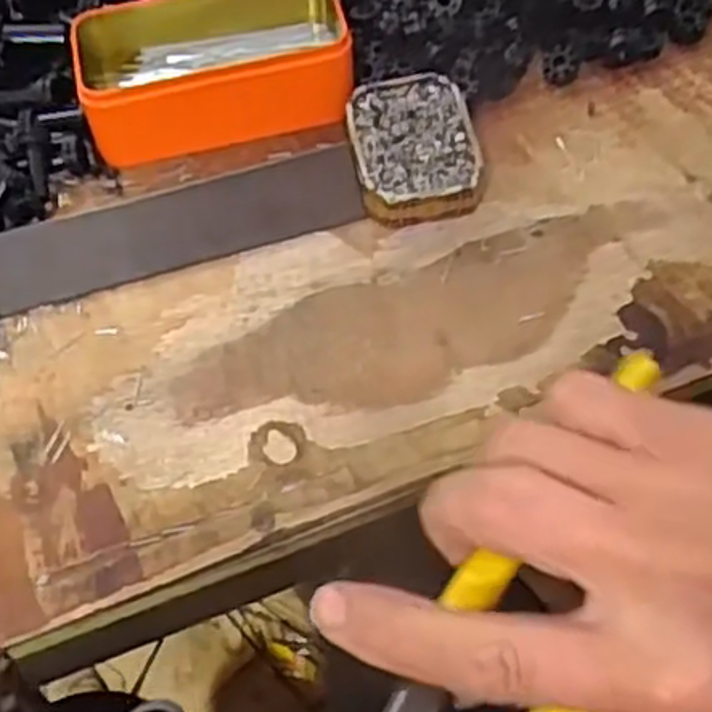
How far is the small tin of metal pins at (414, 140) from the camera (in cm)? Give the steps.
Opposite edges: (401, 77), (432, 219)
Actual size ≈ 7.5 cm
Size in pixels = √((432 - 401)² + (219 - 77)²) = 145 px
Focal length ≈ 970 px
Depth = focal length · actual size / size in pixels = 970 · 7.5 / 145 = 50.2 cm
